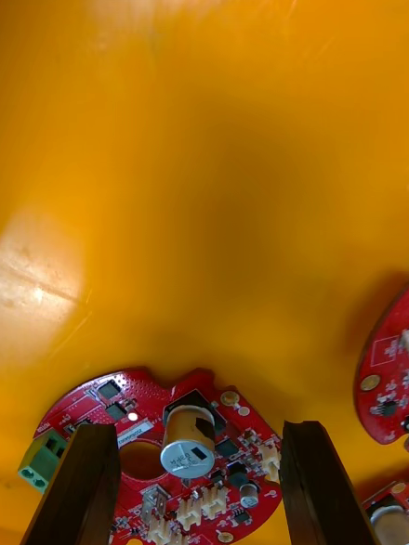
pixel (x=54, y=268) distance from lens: 10 centimeters.
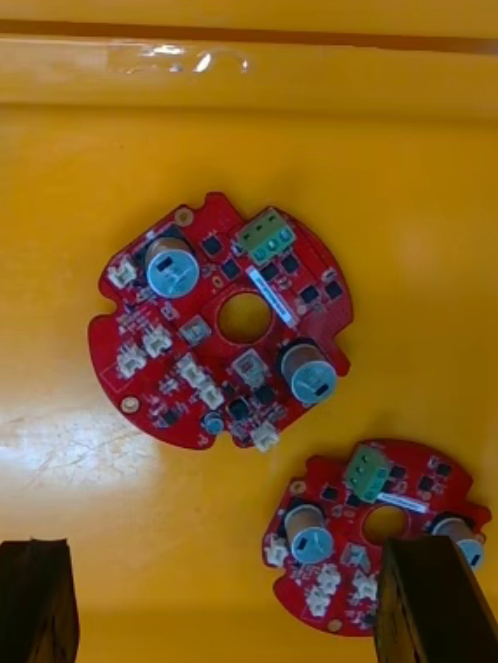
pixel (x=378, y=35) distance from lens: 15 centimeters.
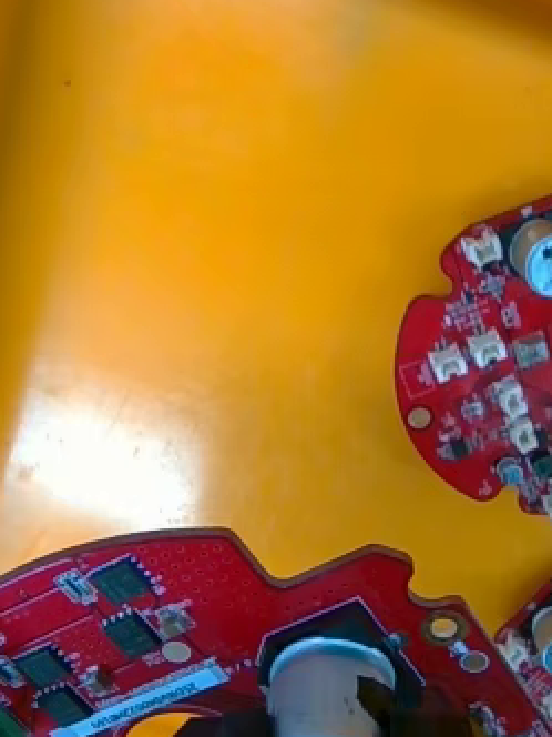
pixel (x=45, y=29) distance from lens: 21 centimeters.
